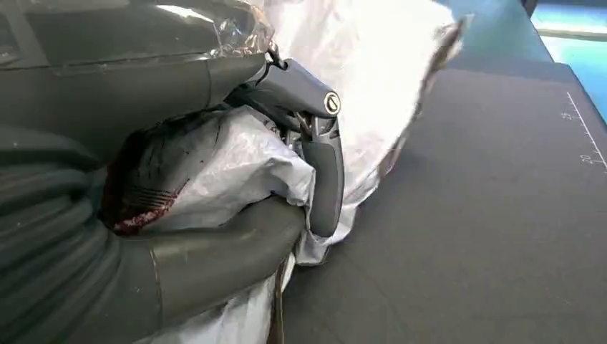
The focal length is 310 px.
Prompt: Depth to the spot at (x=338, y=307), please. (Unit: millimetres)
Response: 125 millimetres

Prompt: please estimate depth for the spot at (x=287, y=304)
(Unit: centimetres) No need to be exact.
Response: 12 centimetres

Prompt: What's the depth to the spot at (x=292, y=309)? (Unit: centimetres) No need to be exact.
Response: 12 centimetres

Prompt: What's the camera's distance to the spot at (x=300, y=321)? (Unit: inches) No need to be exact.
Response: 5 inches

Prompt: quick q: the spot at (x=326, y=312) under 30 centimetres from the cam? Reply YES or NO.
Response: YES

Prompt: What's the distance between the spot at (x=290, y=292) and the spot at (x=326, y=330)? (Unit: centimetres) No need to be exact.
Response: 2 centimetres

